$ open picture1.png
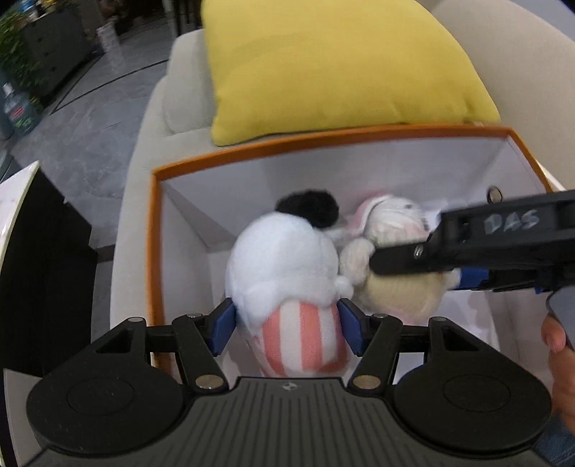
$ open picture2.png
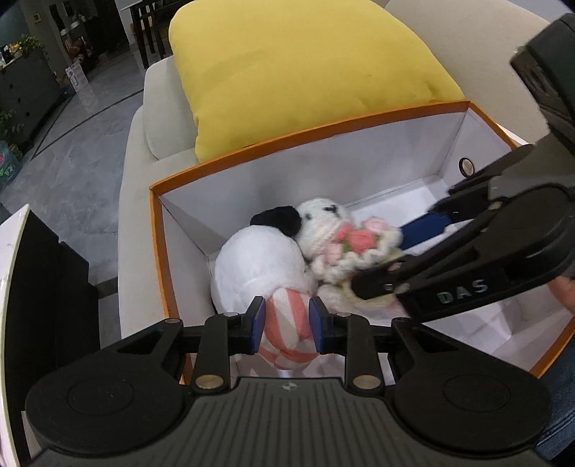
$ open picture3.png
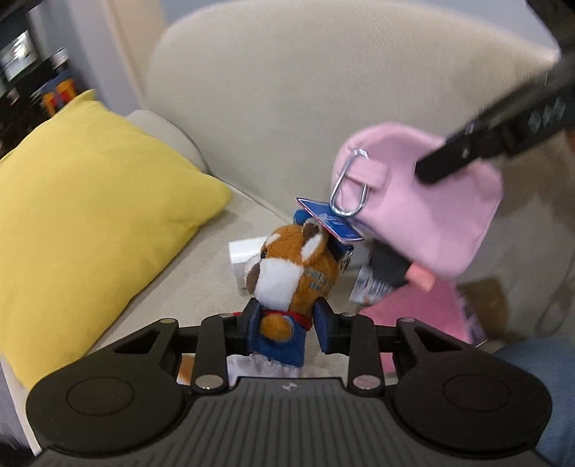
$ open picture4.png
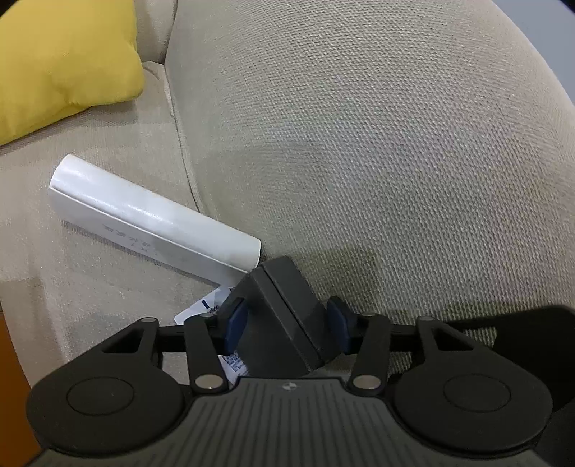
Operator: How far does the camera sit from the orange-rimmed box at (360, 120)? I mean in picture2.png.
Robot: 19.7 cm.
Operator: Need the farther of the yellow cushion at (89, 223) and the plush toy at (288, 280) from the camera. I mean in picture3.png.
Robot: The yellow cushion.
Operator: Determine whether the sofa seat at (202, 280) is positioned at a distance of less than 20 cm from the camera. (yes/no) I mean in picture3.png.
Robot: No.
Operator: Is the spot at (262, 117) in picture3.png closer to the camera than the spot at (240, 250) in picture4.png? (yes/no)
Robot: No.
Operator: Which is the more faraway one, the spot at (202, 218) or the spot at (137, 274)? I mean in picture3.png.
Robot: The spot at (202, 218).
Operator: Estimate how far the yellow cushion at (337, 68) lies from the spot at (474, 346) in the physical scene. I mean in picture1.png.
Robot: 33.7 cm.
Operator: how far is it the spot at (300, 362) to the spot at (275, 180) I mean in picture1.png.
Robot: 13.8 cm.
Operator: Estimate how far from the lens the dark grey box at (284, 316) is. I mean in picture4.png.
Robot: 12.7 cm.
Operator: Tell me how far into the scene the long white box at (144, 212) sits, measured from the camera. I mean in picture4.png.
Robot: 12.6 cm.
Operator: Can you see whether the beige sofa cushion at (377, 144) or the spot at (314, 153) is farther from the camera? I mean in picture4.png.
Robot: The spot at (314, 153).
